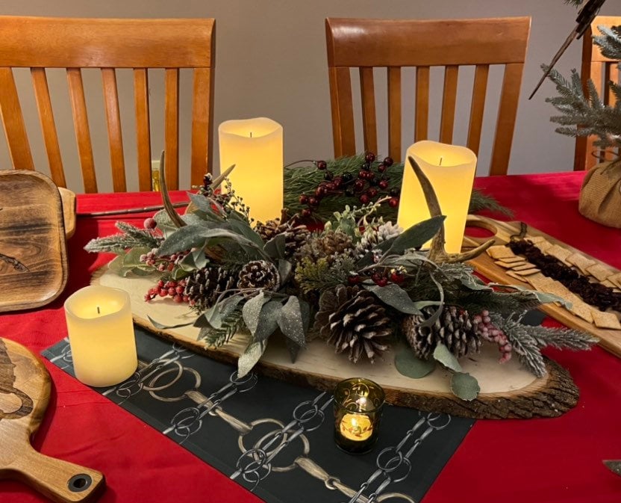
Estimate how far from the lens the pine cone located at column 442, row 332 is. Report lengths in m.

1.10

Depth ordering question: the spot at pixel column 491, row 273 in front of the centerpiece arrangement relative to the camera? (yes/no)

no

Give me the range from the camera to the lit flameless candle located at column 445, row 185. Report lengths in m.

1.22

For this photo, is the spot at pixel column 62, row 60 or the deer antler located at column 439, row 237 closer to the camera?

deer antler located at column 439, row 237

Work out how far the spot at pixel column 64, row 57 is from the camera's viewpoint. Report lengths in m.

1.64

